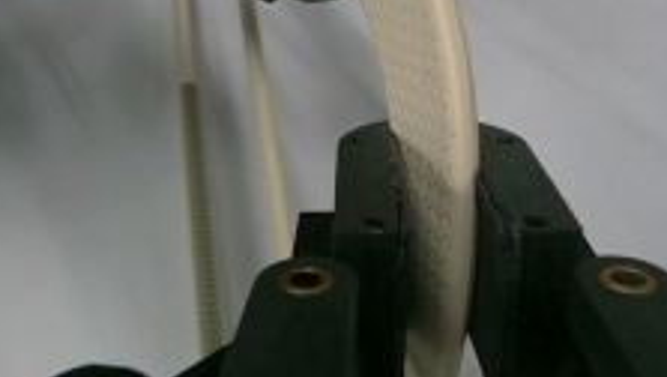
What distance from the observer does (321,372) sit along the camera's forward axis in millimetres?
57

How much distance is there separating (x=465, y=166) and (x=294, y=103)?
0.132 m

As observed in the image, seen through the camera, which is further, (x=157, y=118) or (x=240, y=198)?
(x=157, y=118)

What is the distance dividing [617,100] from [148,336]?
0.488 feet

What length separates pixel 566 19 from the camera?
18.7 centimetres

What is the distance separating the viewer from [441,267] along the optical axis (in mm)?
89

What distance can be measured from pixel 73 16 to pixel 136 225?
12.1 centimetres

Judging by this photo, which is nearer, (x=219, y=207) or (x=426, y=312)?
(x=426, y=312)

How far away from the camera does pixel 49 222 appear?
23.3 cm

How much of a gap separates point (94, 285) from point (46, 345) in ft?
0.072

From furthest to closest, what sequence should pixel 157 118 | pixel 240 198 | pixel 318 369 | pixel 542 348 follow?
pixel 157 118
pixel 240 198
pixel 542 348
pixel 318 369

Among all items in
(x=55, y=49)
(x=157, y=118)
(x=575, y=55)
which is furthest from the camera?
(x=55, y=49)

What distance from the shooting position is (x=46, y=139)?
9.99 inches

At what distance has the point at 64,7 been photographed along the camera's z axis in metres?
0.290

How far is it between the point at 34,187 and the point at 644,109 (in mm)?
207

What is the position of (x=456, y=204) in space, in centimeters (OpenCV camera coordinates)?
(1.6, 0.2, 8.6)

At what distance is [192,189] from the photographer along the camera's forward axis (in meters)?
0.212

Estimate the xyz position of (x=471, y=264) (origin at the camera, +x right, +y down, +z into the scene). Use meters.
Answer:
(0.018, 0.010, 0.087)

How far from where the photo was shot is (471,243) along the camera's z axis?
0.087 metres

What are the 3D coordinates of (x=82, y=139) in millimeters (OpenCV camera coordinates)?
(-93, -19, 246)

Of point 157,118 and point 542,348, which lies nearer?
point 542,348

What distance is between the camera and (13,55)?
0.288 m

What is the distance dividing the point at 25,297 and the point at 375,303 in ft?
0.594
